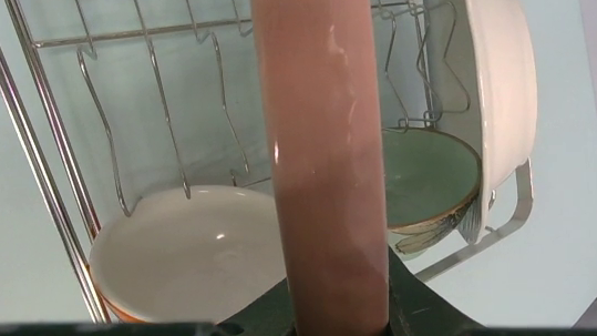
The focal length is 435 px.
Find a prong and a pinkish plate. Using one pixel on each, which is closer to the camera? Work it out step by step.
Prong: at (158, 81), depth: about 29.4 cm
Pinkish plate: at (317, 146), depth: about 6.6 cm
Comparison: 6.6 < 29.4
Closer to the camera: pinkish plate
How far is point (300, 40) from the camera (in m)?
0.06
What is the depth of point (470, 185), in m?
0.24
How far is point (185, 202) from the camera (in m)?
0.27
